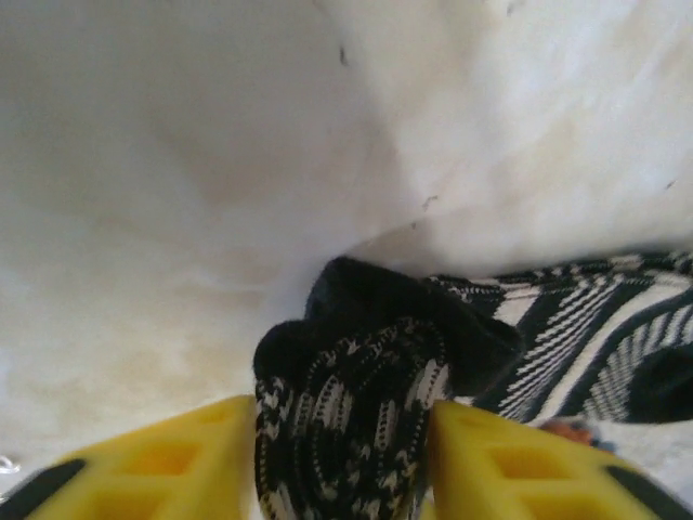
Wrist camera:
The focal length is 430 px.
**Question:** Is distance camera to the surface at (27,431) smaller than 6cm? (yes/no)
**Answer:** No.

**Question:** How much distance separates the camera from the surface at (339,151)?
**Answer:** Approximately 7.4cm.

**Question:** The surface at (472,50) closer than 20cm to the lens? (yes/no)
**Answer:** Yes.

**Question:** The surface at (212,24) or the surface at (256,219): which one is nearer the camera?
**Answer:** The surface at (212,24), I think.

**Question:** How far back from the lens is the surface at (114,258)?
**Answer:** 7.1cm.

